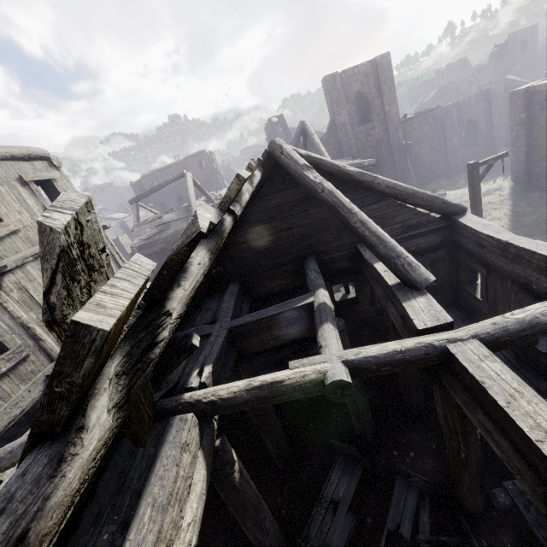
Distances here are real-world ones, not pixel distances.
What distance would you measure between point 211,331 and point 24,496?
5.30m

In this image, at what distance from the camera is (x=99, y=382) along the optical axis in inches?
47.9

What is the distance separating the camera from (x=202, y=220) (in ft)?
5.03

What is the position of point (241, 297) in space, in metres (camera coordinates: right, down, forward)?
(-0.90, 0.68, 7.69)

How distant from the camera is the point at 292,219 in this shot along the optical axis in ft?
25.0

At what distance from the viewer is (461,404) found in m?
3.50

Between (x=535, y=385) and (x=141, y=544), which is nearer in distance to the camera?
(x=141, y=544)

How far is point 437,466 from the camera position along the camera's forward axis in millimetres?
6766

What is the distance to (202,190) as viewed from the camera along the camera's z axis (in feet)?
74.2

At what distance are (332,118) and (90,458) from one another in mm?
29563

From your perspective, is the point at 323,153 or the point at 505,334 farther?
the point at 323,153

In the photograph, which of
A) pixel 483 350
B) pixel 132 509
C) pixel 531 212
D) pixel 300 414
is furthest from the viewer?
pixel 531 212

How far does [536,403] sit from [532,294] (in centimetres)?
377

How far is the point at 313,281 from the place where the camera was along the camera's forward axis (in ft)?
20.9

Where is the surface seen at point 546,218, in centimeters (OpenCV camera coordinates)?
(1427, -288, 1430)

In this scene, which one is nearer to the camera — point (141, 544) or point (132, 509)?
point (141, 544)

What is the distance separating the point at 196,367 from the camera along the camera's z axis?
4.97 m

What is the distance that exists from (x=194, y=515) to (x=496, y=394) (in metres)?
3.69

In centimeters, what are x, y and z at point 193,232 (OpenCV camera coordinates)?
(-43, -22, 148)

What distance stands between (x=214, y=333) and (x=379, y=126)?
27.7 meters

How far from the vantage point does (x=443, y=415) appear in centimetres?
455

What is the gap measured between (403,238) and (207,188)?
32136 mm

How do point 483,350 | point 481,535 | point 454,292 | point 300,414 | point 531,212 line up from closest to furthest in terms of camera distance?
point 483,350 < point 481,535 < point 454,292 < point 300,414 < point 531,212
